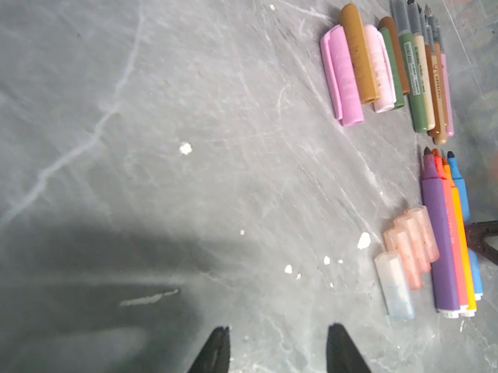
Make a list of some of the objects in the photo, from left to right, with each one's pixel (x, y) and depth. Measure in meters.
1. pink marker: [338, 64], 0.178 m
2. brown marker: [350, 18], 0.185 m
3. pink marker cap: [380, 61], 0.206 m
4. pink marker cap: [397, 241], 0.187 m
5. pink marker cap: [421, 214], 0.207 m
6. brown marker: [440, 134], 0.265 m
7. purple marker: [445, 285], 0.224 m

